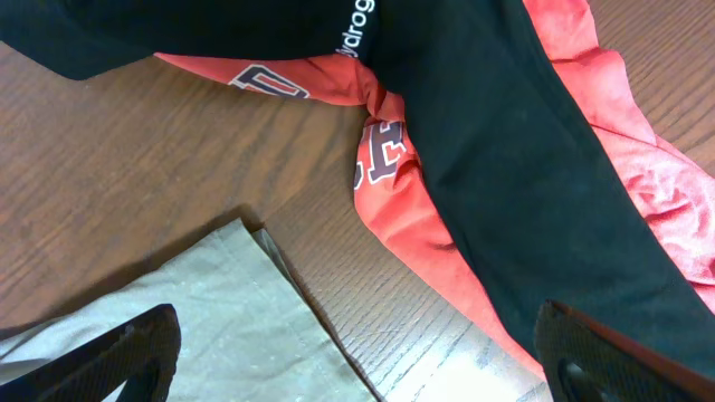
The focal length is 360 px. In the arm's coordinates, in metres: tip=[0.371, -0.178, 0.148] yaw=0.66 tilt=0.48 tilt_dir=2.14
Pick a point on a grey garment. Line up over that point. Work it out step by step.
Grey garment: pixel (259, 355)
Spot straight below the gripper: (345, 261)
Gap right in the image ≈ -0.058 m
Gap up in the image ≈ -0.065 m
Image right, in the arm's axes = (cos(yaw), sin(yaw)) = (cos(0.66), sin(0.66)) = (0.790, 0.613)
Image up, in the arm's axes = (-sin(yaw), cos(yaw)) = (-0.613, 0.790)
Move = gap right × image right + gap up × image up = -0.058 × (0.790, 0.613) + (-0.065) × (-0.613, 0.790) = (-0.006, -0.087) m
Goal = tip + move = (0.371, -0.178) + (-0.006, -0.087) = (0.365, -0.265) m
Distance to move = √((-0.006)² + (-0.087)²) = 0.087 m
Lined up to begin with (within 0.02 m)? 0.087 ≥ 0.02, so no
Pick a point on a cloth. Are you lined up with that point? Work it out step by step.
Cloth: pixel (668, 184)
Spot straight below the gripper: (345, 261)
Gap right in the image ≈ 0.225 m
Gap up in the image ≈ 0.053 m
Image right, in the arm's axes = (cos(yaw), sin(yaw)) = (cos(0.66), sin(0.66)) = (0.790, 0.613)
Image up, in the arm's axes = (-sin(yaw), cos(yaw)) = (-0.613, 0.790)
Move = gap right × image right + gap up × image up = 0.225 × (0.790, 0.613) + 0.053 × (-0.613, 0.790) = (0.145, 0.180) m
Goal = tip + move = (0.371, -0.178) + (0.145, 0.180) = (0.516, 0.002) m
Distance to move = √(0.145² + 0.180²) = 0.231 m
Lined up (within 0.02 m)? 0.231 ≥ 0.02, so no
